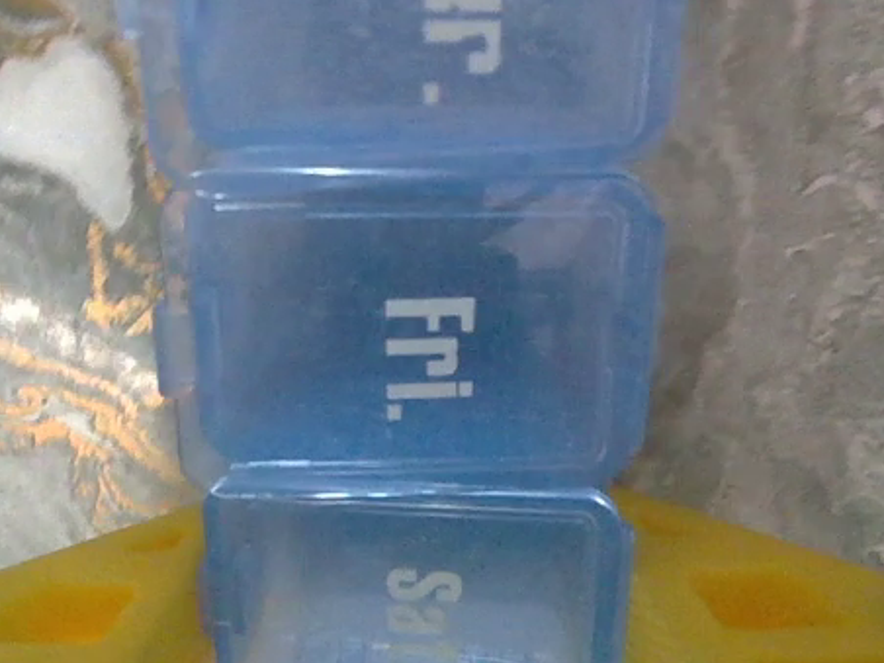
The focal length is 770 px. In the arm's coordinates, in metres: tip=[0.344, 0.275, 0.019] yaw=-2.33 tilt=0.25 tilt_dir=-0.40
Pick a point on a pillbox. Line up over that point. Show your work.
Pillbox: at (409, 302)
Where the gripper would land: (410, 532)
Gap right in the image ≈ 0.002 m
Gap up in the image ≈ 0.035 m
Image right, in the arm's axes = (cos(yaw), sin(yaw)) = (cos(-2.33), sin(-2.33)) = (-0.688, -0.725)
Image up, in the arm's axes = (-sin(yaw), cos(yaw)) = (0.725, -0.688)
Move = gap right * image right + gap up * image up = 0.002 * (-0.688, -0.725) + 0.035 * (0.725, -0.688) = (0.024, -0.026) m
Goal = tip + move = (0.344, 0.275) + (0.024, -0.026) = (0.368, 0.249) m
Length of the move = sqrt(0.024^2 + (-0.026)^2) = 0.035 m
Lined up before moving (within 0.02 m)? 0.035 >= 0.02, so no
